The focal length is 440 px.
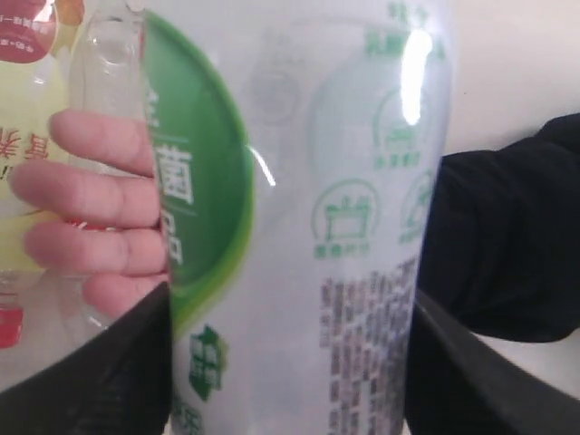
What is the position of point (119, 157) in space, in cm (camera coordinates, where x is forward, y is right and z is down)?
(17.1, -6.5, -1.5)

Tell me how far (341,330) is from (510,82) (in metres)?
0.45

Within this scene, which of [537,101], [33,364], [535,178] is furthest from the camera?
[537,101]

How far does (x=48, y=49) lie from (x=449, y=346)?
0.793ft

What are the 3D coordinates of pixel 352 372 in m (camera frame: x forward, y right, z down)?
(0.082, 0.012, 0.032)

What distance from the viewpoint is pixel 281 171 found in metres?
0.07

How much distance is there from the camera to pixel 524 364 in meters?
0.38

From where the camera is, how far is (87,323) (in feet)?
0.84

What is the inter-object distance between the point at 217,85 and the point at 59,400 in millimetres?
52

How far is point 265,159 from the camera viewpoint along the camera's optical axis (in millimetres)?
71

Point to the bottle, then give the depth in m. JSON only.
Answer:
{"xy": [299, 227], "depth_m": 0.072}

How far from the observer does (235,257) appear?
7.4 cm

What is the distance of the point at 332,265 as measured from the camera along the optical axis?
0.245 feet

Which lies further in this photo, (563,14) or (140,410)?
(563,14)

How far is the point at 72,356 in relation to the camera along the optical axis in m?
0.08

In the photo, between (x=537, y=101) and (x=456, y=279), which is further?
(x=537, y=101)

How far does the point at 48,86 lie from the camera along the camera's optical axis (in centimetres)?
23.3
